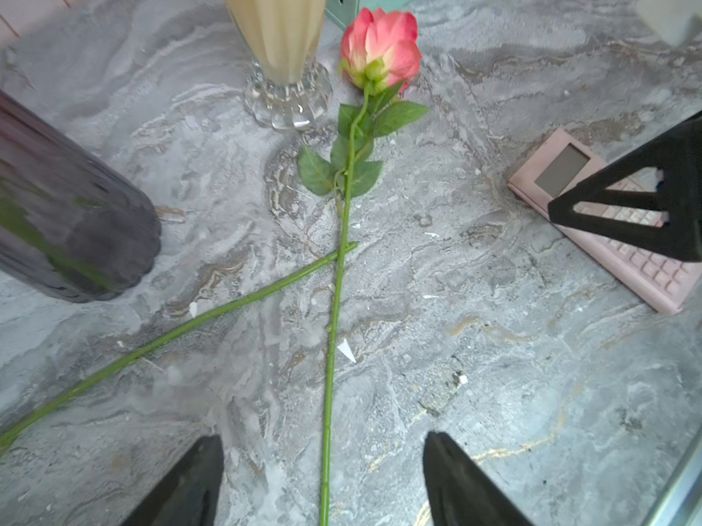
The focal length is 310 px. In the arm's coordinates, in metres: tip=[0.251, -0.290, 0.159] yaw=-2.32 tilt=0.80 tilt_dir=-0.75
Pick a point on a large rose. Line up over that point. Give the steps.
Large rose: at (381, 54)
Spot straight below the gripper: (322, 408)
Offset right in the picture ≈ 0.053 m
Offset up in the picture ≈ 0.275 m
Picture right, in the arm's axes = (cos(yaw), sin(yaw)) = (cos(-2.32), sin(-2.32)) = (-0.681, -0.732)
Picture up, in the arm's axes = (-sin(yaw), cos(yaw)) = (0.732, -0.681)
Move = offset right × picture right + offset up × picture up = 0.053 × (-0.681, -0.732) + 0.275 × (0.732, -0.681) = (0.165, -0.226) m
New position = tip + move = (0.251, -0.290) + (0.165, -0.226) = (0.416, -0.516) m
Length of the move = √(0.165² + (-0.226)²) = 0.280 m
Already lined up (within 0.02 m)? 0.280 ≥ 0.02, so no
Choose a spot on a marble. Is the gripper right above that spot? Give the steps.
Marble: at (580, 406)
Spot straight below the gripper: (322, 408)
Offset right in the picture ≈ 0.198 m
Offset up in the picture ≈ 0.000 m
Picture right, in the arm's axes = (cos(yaw), sin(yaw)) = (cos(-2.32), sin(-2.32)) = (-0.681, -0.732)
Picture up, in the arm's axes = (-sin(yaw), cos(yaw)) = (0.732, -0.681)
Move = offset right × picture right + offset up × picture up = 0.198 × (-0.681, -0.732) + 0.000 × (0.732, -0.681) = (-0.135, -0.145) m
New position = tip + move = (0.251, -0.290) + (-0.135, -0.145) = (0.116, -0.435) m
Length of the move = √((-0.135)² + (-0.145)²) = 0.198 m
Lined up (within 0.02 m)? 0.198 ≥ 0.02, so no
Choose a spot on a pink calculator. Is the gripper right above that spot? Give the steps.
Pink calculator: at (662, 278)
Spot straight below the gripper: (322, 408)
Offset right in the picture ≈ 0.277 m
Offset up in the picture ≈ 0.091 m
Picture right, in the arm's axes = (cos(yaw), sin(yaw)) = (cos(-2.32), sin(-2.32)) = (-0.681, -0.732)
Picture up, in the arm's axes = (-sin(yaw), cos(yaw)) = (0.732, -0.681)
Move = offset right × picture right + offset up × picture up = 0.277 × (-0.681, -0.732) + 0.091 × (0.732, -0.681) = (-0.122, -0.265) m
New position = tip + move = (0.251, -0.290) + (-0.122, -0.265) = (0.129, -0.555) m
Length of the move = √((-0.122)² + (-0.265)²) = 0.292 m
Lined up (within 0.02 m)? 0.292 ≥ 0.02, so no
